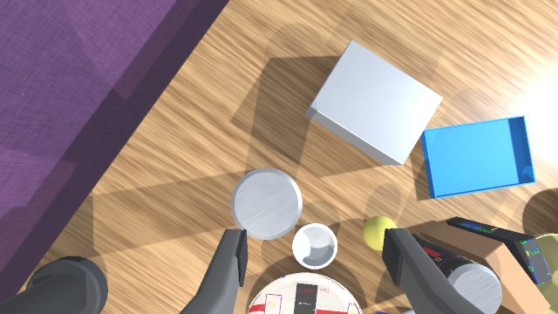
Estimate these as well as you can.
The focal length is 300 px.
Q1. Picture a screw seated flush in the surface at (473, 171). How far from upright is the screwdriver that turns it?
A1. about 0 degrees

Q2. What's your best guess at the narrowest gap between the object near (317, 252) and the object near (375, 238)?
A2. about 34 mm

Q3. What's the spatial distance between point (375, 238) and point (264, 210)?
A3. about 163 mm

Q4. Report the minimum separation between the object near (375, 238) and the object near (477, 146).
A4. about 66 mm

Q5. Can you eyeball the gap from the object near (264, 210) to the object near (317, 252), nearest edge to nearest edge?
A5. about 27 mm

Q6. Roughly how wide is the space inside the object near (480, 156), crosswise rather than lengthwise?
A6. about 88 mm

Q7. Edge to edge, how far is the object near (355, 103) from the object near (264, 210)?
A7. about 81 mm

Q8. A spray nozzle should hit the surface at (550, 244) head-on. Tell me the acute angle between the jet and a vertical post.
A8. about 50 degrees

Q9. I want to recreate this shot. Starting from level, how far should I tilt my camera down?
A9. about 87 degrees

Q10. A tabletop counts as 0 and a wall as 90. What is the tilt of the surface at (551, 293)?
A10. about 46 degrees

